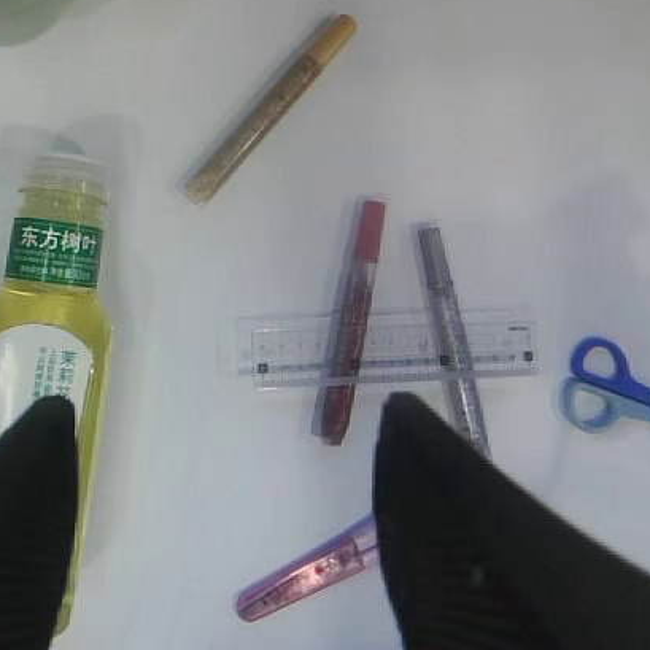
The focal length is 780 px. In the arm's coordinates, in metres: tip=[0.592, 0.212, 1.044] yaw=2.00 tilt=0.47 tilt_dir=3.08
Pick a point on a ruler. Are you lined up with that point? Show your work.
Ruler: pixel (388, 348)
Spot straight below the gripper: (100, 338)
Offset right in the image: about 0.156 m
Offset up in the image: about -0.010 m
Image right, in the arm's axes = (cos(yaw), sin(yaw)) = (cos(2.00), sin(2.00)) = (-0.416, 0.909)
Image up, in the arm's axes = (-sin(yaw), cos(yaw)) = (-0.909, -0.416)
Move = offset right * image right + offset up * image up = 0.156 * (-0.416, 0.909) + (-0.010) * (-0.909, -0.416) = (-0.056, 0.146) m
New position = tip + move = (0.592, 0.212) + (-0.056, 0.146) = (0.536, 0.358) m
Length of the move = sqrt((-0.056)^2 + 0.146^2) = 0.156 m
Lined up (within 0.02 m)? 0.156 >= 0.02, so no
